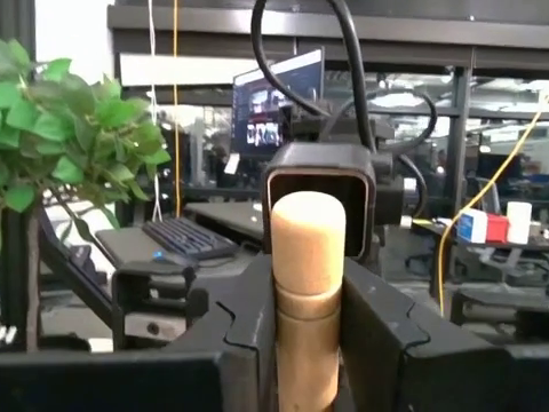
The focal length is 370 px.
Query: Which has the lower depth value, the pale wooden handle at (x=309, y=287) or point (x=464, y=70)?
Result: pale wooden handle at (x=309, y=287)
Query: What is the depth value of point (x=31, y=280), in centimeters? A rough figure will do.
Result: 39
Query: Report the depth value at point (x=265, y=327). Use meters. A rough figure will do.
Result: 0.07
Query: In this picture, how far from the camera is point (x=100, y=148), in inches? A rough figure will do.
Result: 13
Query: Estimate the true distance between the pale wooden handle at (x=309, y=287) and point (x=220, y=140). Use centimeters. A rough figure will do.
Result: 346
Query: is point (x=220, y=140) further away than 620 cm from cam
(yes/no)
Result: no
